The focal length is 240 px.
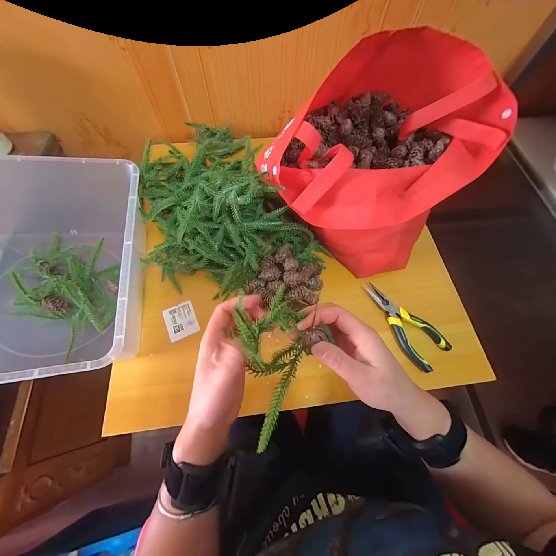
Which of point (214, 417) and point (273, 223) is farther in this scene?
point (273, 223)

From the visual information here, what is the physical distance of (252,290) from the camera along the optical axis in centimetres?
40.2

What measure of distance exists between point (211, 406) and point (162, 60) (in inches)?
23.57

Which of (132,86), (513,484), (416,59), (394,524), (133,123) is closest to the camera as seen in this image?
(394,524)

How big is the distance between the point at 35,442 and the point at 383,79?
36.32 inches

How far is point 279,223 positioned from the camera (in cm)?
37.6

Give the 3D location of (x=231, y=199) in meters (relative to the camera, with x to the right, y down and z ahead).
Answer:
(-0.064, -0.108, 0.329)

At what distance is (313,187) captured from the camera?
0.33 meters

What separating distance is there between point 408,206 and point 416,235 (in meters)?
0.09

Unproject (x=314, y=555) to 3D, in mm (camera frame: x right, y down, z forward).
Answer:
(27, 207, 177)

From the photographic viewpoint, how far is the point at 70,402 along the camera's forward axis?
0.55m

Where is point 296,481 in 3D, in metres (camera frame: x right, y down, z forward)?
(0.033, 0.361, 0.424)

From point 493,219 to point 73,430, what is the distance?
1155 mm

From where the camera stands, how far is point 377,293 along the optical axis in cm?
42.1

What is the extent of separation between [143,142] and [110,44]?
0.19 m

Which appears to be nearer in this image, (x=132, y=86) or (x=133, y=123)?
(x=132, y=86)

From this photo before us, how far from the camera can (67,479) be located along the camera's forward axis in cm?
52.2

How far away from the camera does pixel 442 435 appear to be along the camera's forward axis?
0.736ft

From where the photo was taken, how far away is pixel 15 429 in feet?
1.40

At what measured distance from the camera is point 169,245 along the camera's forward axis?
0.38 m

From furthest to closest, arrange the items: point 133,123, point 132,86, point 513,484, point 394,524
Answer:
1. point 133,123
2. point 132,86
3. point 513,484
4. point 394,524

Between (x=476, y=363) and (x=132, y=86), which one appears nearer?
(x=476, y=363)

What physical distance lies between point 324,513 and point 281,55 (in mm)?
719
